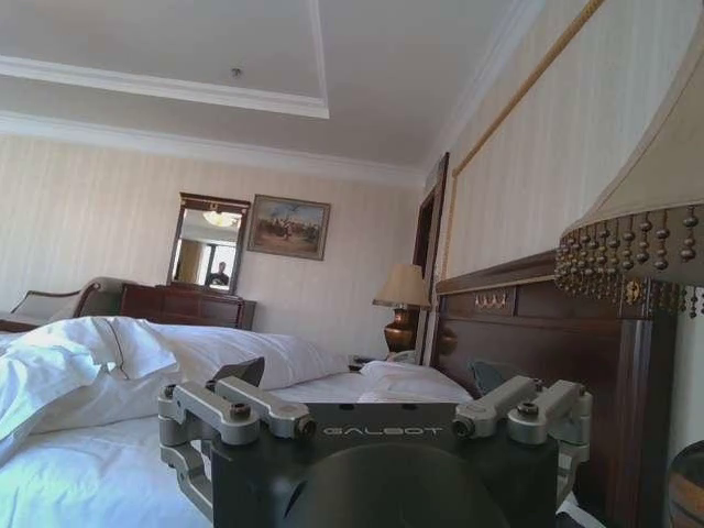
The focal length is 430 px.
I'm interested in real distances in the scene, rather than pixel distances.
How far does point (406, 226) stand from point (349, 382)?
8.704 ft

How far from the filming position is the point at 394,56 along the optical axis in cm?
262.6

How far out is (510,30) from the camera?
207.9 centimetres

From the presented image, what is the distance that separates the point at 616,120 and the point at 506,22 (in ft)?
4.41

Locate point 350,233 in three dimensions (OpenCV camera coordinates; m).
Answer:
(0.036, -0.338, 4.492)

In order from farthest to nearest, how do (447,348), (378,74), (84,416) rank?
(378,74) → (447,348) → (84,416)

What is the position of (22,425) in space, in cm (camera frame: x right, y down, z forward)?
(-64.4, 31.6, 84.9)

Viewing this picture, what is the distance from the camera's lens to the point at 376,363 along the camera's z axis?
232.0 cm

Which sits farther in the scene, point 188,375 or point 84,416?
point 188,375

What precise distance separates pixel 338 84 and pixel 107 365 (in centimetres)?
256.7

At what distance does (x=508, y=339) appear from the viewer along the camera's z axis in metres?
1.50

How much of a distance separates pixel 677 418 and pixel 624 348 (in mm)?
141

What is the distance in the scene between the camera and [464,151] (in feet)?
9.28

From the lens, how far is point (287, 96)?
3560 mm

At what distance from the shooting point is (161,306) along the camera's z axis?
155.02 inches

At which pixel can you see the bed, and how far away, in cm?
(66, 483), 80.5 cm

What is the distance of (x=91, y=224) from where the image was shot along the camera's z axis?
449.7 cm

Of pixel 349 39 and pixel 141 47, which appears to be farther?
pixel 141 47
